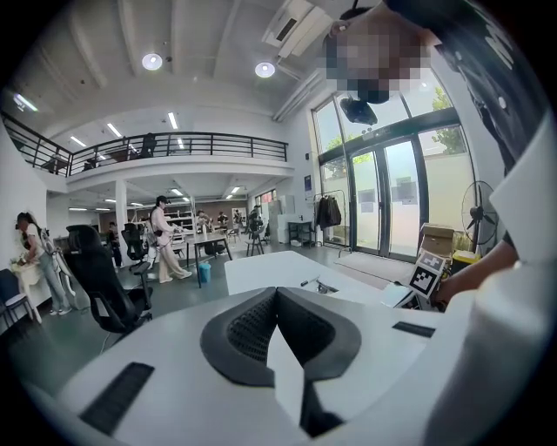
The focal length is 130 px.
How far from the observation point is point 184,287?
180.1 centimetres

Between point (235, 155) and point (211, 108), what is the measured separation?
1.964m

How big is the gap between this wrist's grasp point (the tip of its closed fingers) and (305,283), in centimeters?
58.1

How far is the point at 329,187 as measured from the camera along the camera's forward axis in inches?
138.98

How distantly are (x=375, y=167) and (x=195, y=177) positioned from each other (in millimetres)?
5062

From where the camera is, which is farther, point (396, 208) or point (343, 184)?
point (343, 184)

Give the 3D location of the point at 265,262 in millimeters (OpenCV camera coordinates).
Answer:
(-75, 296, 971)

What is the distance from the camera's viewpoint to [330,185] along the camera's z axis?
3496 millimetres

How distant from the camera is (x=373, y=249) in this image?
2.521m

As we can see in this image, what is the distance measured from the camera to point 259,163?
12.540 ft

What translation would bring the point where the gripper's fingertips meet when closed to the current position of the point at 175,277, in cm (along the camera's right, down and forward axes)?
(-199.9, 102.6, 204.5)

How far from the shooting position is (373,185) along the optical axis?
93.81 inches

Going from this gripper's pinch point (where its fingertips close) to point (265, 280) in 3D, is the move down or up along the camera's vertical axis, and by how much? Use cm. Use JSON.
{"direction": "down", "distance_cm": 26.3}

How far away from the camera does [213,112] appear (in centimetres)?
332.0

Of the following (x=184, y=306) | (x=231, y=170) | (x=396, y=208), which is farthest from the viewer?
(x=231, y=170)

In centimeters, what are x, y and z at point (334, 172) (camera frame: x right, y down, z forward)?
(164.2, -139.8, 330.3)

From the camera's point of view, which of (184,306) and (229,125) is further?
(229,125)

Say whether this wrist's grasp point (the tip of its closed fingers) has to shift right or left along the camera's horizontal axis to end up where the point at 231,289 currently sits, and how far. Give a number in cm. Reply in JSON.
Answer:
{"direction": "left", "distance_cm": 23.0}

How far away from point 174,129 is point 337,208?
23.962 ft

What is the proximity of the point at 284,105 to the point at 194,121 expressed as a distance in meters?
2.929

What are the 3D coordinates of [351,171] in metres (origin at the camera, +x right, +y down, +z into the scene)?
(1.839, -1.268, 2.789)

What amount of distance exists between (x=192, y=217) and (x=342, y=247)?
13.485ft

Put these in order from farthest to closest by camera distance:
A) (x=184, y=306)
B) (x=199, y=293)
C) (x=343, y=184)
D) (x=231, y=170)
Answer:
(x=231, y=170) → (x=343, y=184) → (x=199, y=293) → (x=184, y=306)

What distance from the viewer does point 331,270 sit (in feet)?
2.467

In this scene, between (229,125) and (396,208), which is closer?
(396,208)

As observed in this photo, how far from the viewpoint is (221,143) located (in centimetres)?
348.9

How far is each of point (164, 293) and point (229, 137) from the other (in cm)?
432.2
